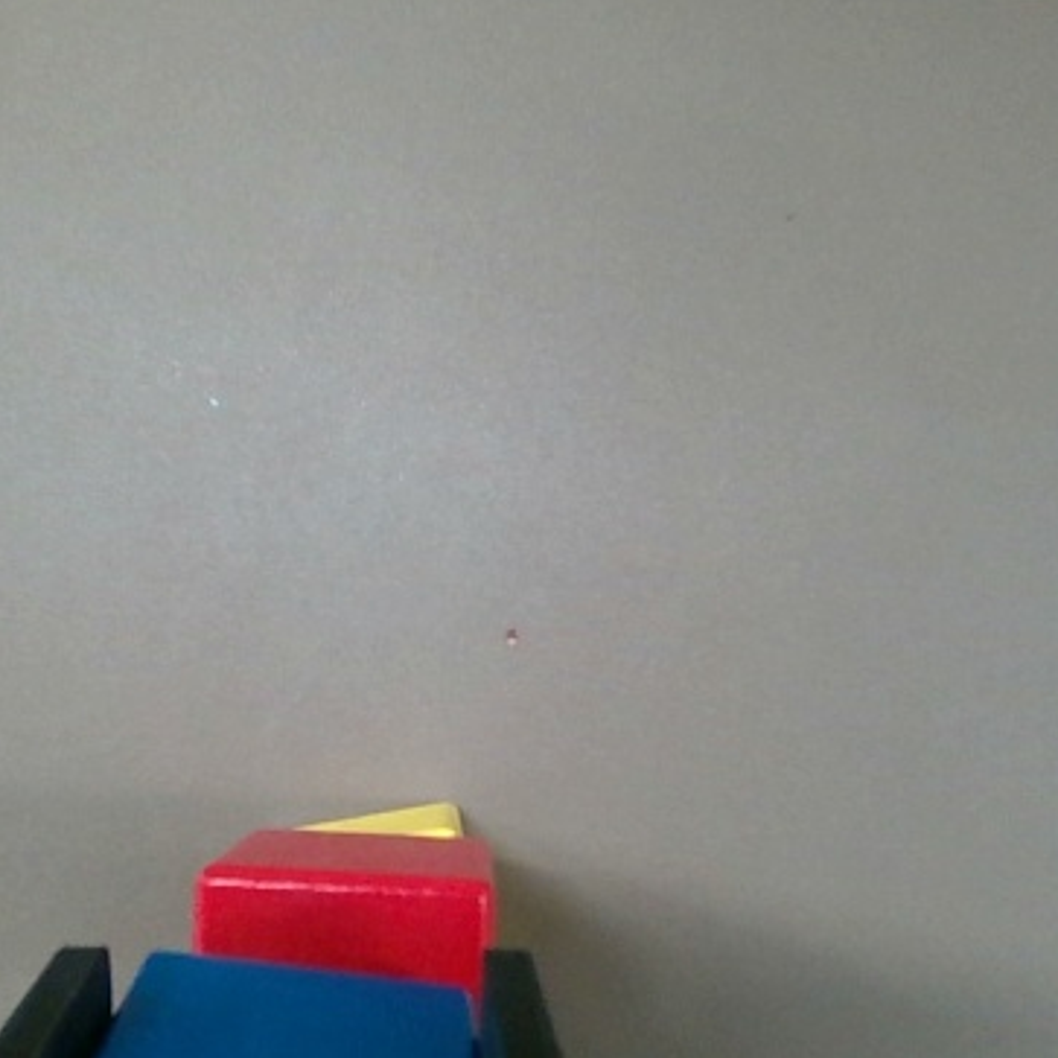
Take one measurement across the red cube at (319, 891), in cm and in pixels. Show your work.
Real span: about 4.9 cm
Edges: (202, 872), (492, 921)
Span in pixels = sqrt((492 - 202)^2 + (921 - 872)^2) = 294 px
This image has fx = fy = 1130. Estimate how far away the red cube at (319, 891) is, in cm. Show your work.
Distance from the camera = focal length * real span / span in pixels = 1130 * 4.9 / 294 = 18.8 cm
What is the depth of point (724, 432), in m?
0.28
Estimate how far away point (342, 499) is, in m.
0.28
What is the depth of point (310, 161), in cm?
28.9
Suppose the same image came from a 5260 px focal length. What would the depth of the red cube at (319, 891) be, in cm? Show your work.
Distance from the camera = focal length * real span / span in pixels = 5260 * 4.9 / 294 = 87.7 cm
